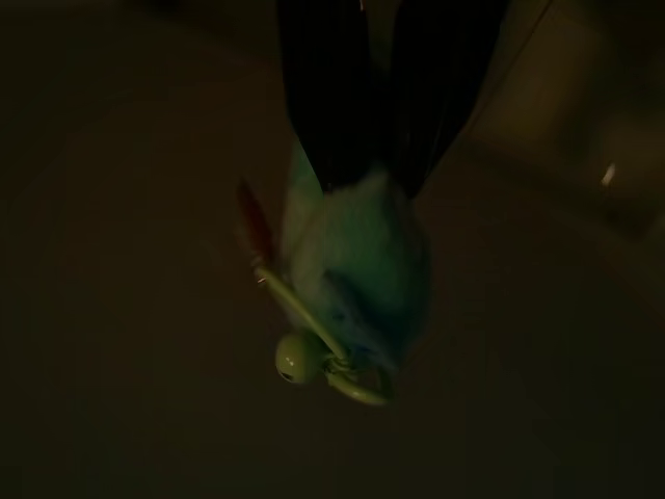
(1) How much distance separates the camera from the point at 301,306?
Solution: Approx. 3.5 in.
(2) So how far away from us is the teal pompom at 357,260 in this picture?
Solution: Approx. 3.5 in.
(3) i need the depth for the point at 341,340
Solution: Approx. 3.9 in.
(4) How far does the point at 301,306 sit from the teal pompom at 357,260?
Solution: Approx. 0.6 in.
(5) Would the point at 361,226 be more than 5.9 in from the camera in this shot?
Solution: Nope.
(6) Let me know whether the point at 344,373 is farther from the camera than 2.6 in.
Solution: Yep.
(7) what depth is the point at 389,184 at
Solution: Approx. 3.4 in.
